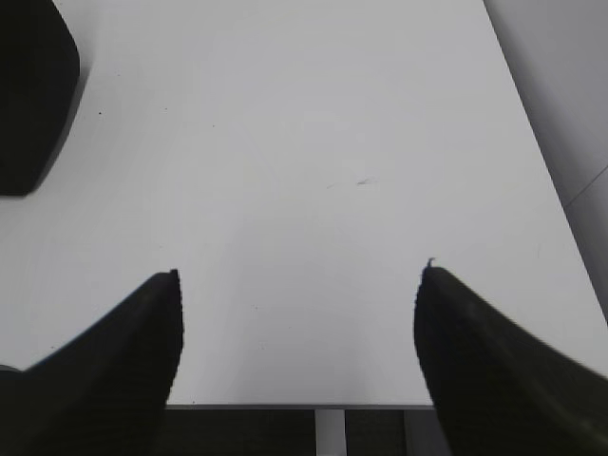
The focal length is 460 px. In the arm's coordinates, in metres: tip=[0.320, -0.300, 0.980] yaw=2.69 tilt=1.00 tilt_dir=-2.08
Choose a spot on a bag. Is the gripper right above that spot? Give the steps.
Bag: at (33, 94)
Where the gripper would land: (267, 431)
Gap right in the picture ≈ -0.184 m
Gap up in the picture ≈ 0.229 m
Picture right, in the arm's axes = (cos(yaw), sin(yaw)) = (cos(2.69), sin(2.69)) = (-0.900, 0.436)
Picture up, in the arm's axes = (-sin(yaw), cos(yaw)) = (-0.436, -0.900)
Move = gap right × picture right + gap up × picture up = -0.184 × (-0.900, 0.436) + 0.229 × (-0.436, -0.900) = (0.066, -0.286) m
Target = tip + move = (0.320, -0.300) + (0.066, -0.286) = (0.386, -0.586) m
Distance to move = √(0.066² + (-0.286)²) = 0.294 m
Lined up (within 0.02 m)? 0.294 ≥ 0.02, so no
